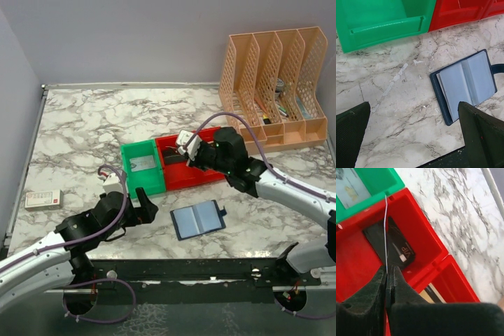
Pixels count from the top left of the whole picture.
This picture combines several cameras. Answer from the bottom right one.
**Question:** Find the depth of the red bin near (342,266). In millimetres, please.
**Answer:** 280 millimetres

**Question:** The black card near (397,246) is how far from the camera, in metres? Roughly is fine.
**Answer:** 0.32 metres

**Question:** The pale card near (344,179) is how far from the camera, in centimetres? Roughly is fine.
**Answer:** 30 centimetres

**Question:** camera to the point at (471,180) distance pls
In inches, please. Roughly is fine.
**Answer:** 19 inches

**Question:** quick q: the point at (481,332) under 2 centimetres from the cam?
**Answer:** no

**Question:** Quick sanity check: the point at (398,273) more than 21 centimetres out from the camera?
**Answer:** no

